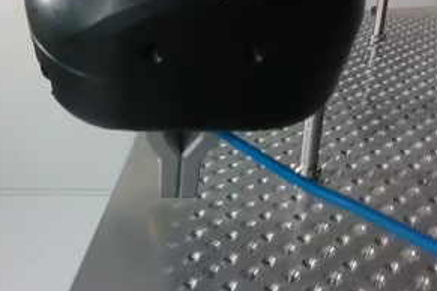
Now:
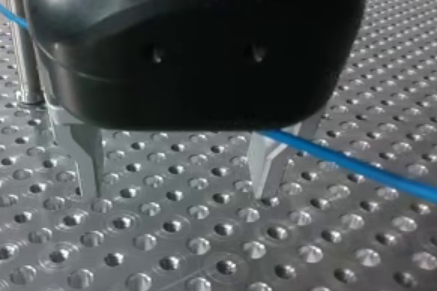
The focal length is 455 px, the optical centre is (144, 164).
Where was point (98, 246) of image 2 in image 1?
out of view
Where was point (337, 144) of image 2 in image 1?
out of view
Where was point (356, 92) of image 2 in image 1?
out of view
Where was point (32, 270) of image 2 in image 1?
out of view
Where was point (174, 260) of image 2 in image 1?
out of view
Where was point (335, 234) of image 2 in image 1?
out of view
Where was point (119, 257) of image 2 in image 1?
out of view
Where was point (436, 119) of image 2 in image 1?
out of view
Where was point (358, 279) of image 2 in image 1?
out of view
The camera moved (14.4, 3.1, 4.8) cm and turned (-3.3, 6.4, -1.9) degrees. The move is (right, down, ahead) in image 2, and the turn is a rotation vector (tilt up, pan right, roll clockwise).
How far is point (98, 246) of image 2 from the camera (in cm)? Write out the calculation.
Same point in image 1: out of view, so can't triangulate
Depth: about 17.0 cm
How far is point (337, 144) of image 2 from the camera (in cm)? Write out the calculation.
Same point in image 1: out of view, so can't triangulate
Depth: about 22.9 cm
